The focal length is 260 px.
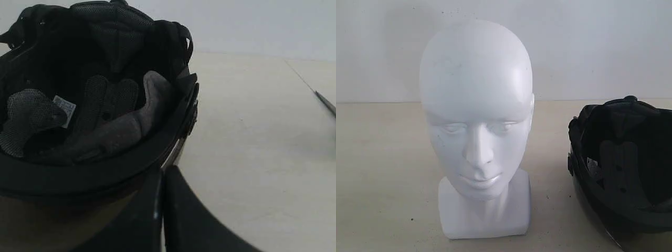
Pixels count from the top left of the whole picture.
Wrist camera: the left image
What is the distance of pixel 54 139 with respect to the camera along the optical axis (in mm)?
323

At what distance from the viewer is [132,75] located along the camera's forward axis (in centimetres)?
37.5

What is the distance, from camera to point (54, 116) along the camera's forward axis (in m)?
0.322

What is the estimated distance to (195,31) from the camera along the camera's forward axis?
649mm

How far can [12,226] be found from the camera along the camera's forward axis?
260 millimetres

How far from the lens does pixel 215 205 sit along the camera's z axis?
306 millimetres

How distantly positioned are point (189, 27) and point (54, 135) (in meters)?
0.446

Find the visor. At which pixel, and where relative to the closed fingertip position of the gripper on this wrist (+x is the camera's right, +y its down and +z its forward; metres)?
[58, 221], offset (-0.111, 0.077, 0.149)

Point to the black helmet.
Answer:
(100, 105)

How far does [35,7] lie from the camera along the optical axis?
0.307m

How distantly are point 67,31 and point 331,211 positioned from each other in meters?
0.395

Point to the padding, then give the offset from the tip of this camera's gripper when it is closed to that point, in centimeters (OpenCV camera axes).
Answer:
(106, 118), offset (-8.5, -2.7, 23.9)

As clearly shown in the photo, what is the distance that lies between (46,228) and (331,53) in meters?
0.752

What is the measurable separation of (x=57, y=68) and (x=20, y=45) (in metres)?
0.052

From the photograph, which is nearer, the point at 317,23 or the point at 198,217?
the point at 198,217

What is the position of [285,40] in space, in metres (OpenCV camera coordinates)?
(0.301, -0.191, 0.665)

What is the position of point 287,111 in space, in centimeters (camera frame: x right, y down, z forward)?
(22.5, -0.8, 48.8)

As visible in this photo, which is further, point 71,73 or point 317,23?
point 317,23

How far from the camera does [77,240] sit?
0.837ft

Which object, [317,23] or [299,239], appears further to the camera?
[317,23]
